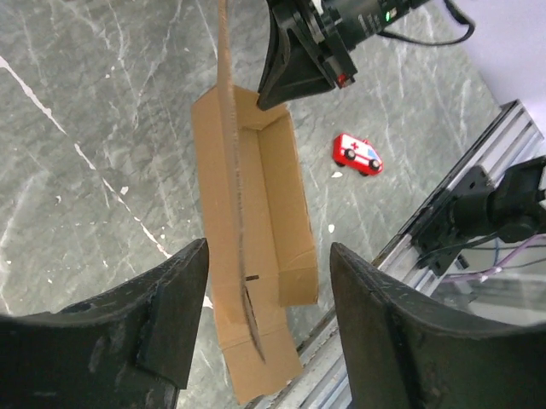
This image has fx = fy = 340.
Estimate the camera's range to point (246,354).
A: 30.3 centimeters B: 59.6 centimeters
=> A
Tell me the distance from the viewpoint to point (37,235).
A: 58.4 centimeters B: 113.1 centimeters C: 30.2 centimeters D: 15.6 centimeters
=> C
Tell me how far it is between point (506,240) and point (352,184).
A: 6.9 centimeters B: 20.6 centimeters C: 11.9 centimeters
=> B
